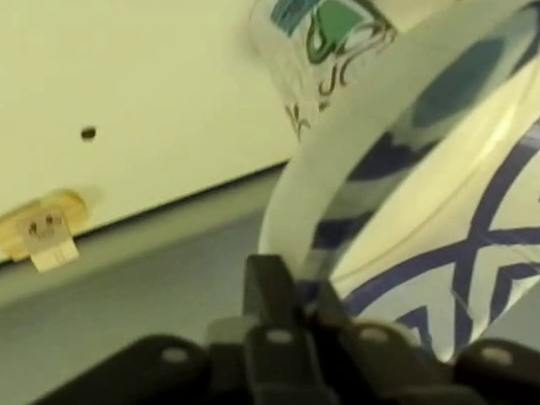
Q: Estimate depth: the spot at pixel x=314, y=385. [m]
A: 0.111
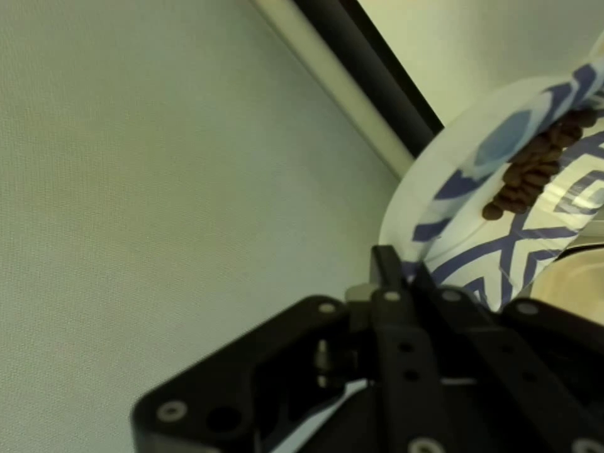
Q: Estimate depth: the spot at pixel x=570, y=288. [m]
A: 0.327
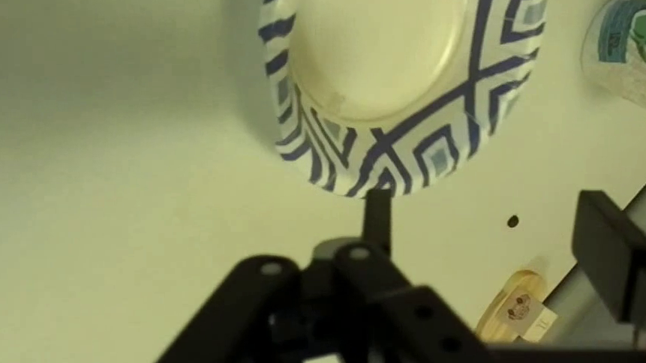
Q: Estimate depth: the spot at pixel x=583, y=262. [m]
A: 0.158
